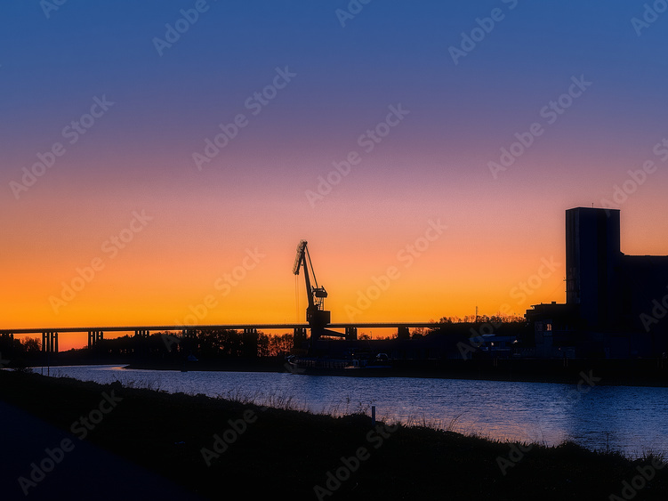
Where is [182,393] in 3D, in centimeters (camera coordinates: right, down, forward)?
(-803, 762, 4288)

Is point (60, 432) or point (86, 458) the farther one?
point (60, 432)

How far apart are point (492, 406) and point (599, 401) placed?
1046cm

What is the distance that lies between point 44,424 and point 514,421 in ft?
80.7

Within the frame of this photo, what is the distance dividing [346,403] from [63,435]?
3557 centimetres

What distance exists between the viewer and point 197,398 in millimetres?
38667

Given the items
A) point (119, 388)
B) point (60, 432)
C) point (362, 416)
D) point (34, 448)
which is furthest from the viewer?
point (119, 388)

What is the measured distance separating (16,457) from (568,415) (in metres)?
36.2

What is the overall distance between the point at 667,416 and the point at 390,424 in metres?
24.7

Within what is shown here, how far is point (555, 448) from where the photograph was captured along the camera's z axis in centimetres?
2074

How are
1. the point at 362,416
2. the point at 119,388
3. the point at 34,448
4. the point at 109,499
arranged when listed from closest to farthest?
the point at 109,499
the point at 34,448
the point at 362,416
the point at 119,388

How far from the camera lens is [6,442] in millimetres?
19177

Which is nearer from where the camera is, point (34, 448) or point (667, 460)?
point (34, 448)

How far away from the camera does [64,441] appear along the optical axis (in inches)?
761

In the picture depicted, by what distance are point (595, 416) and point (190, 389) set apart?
1709 inches

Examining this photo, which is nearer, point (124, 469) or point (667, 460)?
point (124, 469)

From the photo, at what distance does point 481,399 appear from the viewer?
205 ft

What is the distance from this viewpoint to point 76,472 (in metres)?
14.7

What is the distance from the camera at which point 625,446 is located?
29415 mm

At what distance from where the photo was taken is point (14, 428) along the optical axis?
2264cm

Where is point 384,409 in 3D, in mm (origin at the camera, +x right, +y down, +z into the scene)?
(2968, 9379, 48069)

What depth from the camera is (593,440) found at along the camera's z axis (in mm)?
31251

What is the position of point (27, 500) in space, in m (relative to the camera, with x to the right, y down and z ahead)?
(-4.65, 3.79, 12.13)
